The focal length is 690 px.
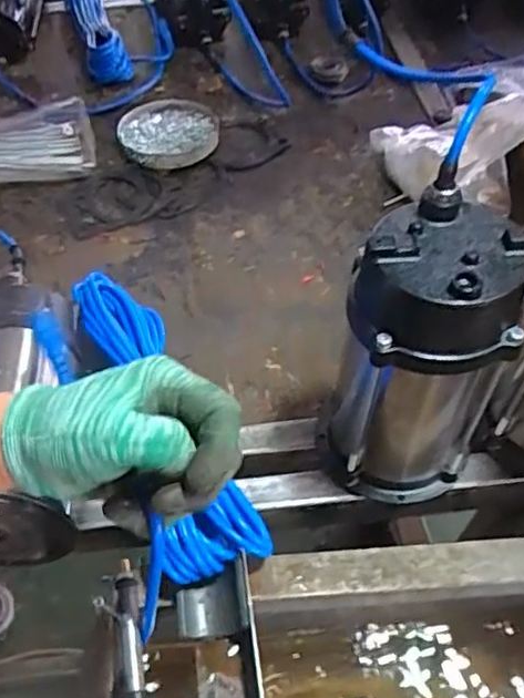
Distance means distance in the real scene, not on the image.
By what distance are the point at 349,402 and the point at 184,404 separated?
0.925 feet

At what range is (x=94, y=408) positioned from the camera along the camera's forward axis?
0.353 m

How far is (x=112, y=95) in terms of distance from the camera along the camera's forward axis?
3.550ft

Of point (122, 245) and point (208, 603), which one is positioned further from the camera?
point (122, 245)

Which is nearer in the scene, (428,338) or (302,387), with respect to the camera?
(428,338)

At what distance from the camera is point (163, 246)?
2.886 ft

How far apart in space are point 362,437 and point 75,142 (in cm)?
63.5

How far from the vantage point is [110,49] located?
108.0 centimetres

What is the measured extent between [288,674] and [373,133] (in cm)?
69.0

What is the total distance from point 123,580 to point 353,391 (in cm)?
26.2

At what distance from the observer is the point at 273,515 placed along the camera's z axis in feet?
2.161

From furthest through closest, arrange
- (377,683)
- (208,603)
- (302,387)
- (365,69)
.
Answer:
(365,69)
(302,387)
(377,683)
(208,603)

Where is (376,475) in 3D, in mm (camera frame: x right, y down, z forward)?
(101, 119, 638)

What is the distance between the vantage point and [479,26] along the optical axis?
3.943ft

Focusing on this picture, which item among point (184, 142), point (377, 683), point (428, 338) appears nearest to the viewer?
point (428, 338)

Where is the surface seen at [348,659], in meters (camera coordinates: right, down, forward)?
(0.082, 0.304, 0.655)

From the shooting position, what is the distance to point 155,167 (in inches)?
37.71

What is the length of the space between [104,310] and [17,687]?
34.83 inches

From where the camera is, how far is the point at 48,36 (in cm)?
116.2

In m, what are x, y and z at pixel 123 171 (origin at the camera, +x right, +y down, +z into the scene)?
(-0.193, -0.237, 0.958)

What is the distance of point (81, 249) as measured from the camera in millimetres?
870

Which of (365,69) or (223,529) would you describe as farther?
(365,69)

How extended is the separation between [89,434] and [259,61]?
881mm
